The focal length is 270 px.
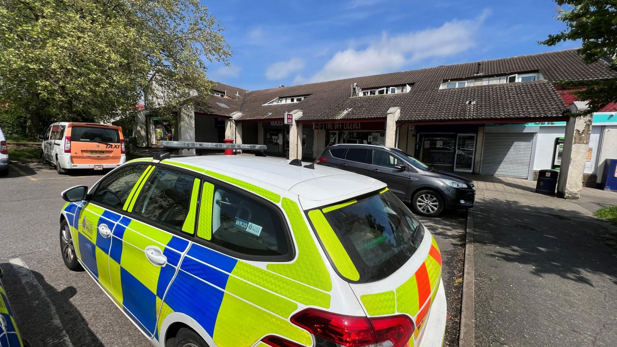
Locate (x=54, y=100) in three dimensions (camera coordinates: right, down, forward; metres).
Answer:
(-10.64, -3.04, 11.44)

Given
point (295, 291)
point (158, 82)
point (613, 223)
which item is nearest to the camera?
point (295, 291)

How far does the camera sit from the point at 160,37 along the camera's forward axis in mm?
13523

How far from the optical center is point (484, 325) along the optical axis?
8.84 feet

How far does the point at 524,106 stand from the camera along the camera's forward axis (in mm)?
11070

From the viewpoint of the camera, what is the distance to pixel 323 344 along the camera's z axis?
3.87 feet

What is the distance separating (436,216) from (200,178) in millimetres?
6141

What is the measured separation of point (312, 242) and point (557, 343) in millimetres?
2760

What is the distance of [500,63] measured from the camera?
1667cm

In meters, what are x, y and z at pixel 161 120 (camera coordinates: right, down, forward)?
(-12.30, -4.41, 22.94)

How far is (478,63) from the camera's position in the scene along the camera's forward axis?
56.9ft

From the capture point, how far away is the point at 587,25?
447 cm

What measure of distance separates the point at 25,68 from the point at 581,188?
2123cm

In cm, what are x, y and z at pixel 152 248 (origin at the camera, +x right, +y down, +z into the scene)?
(-107, 51, 187)

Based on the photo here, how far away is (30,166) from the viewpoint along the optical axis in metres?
11.0

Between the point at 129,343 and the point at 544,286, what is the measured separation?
4.59 meters

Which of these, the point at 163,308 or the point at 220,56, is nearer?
the point at 163,308

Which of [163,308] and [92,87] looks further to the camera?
[92,87]

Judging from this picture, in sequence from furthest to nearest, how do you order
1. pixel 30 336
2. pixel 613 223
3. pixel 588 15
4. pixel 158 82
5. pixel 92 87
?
pixel 158 82 > pixel 92 87 > pixel 613 223 > pixel 588 15 > pixel 30 336

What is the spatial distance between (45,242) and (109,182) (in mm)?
2267

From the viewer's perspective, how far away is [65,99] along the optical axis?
34.1 ft

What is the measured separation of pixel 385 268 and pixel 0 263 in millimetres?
4581

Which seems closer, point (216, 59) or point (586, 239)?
point (586, 239)
